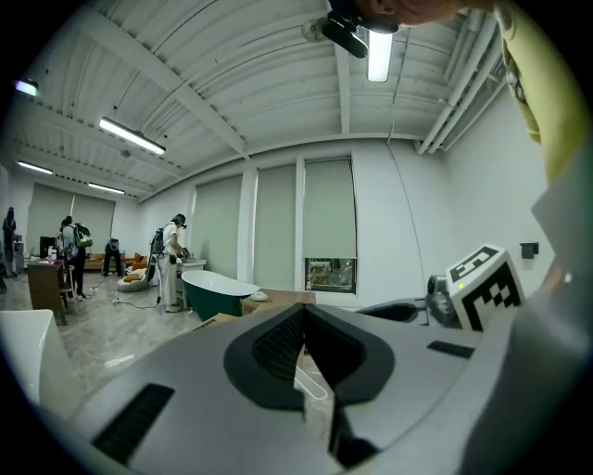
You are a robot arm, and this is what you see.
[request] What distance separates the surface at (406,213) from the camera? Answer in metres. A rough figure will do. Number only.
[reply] 1.6
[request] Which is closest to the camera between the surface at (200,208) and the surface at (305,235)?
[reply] surface at (305,235)
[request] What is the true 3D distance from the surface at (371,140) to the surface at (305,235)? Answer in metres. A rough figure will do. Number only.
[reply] 1.8
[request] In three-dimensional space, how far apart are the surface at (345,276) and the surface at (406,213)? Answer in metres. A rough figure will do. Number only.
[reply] 1.2
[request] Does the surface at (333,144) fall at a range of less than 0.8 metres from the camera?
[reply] nope
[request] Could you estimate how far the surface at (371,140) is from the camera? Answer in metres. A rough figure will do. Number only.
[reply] 1.8
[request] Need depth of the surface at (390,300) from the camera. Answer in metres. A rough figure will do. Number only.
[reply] 1.6
